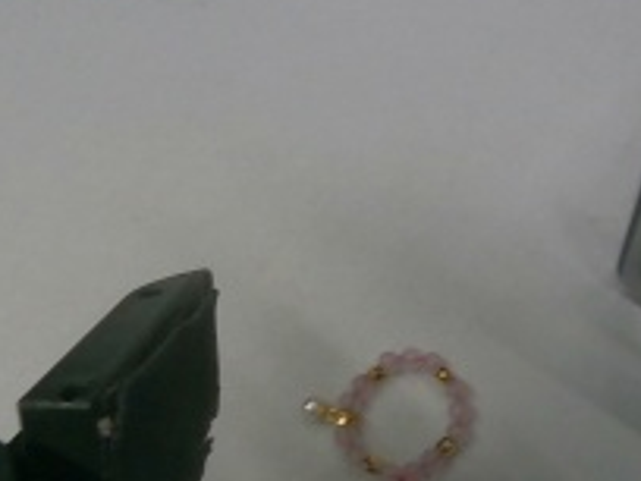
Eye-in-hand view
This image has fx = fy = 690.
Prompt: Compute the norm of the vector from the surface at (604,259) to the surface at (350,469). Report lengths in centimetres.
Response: 7.2

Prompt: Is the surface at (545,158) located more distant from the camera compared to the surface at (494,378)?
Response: yes

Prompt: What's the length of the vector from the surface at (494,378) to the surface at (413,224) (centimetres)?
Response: 4.3

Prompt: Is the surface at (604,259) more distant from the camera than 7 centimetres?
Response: yes

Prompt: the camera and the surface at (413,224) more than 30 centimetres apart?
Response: no

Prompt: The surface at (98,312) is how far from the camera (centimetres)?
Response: 16.1

